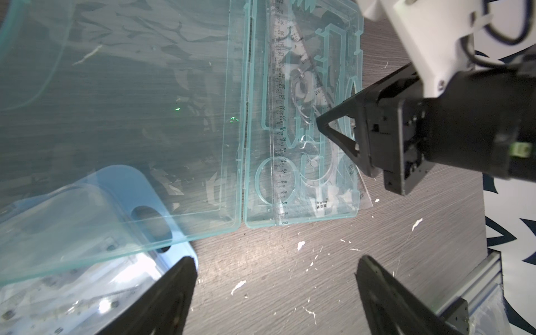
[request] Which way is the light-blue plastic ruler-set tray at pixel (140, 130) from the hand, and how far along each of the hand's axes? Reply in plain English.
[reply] To land the fingertips on the light-blue plastic ruler-set tray at pixel (140, 130), translate the gripper 102 mm to the left, 43 mm up and 80 mm forward.
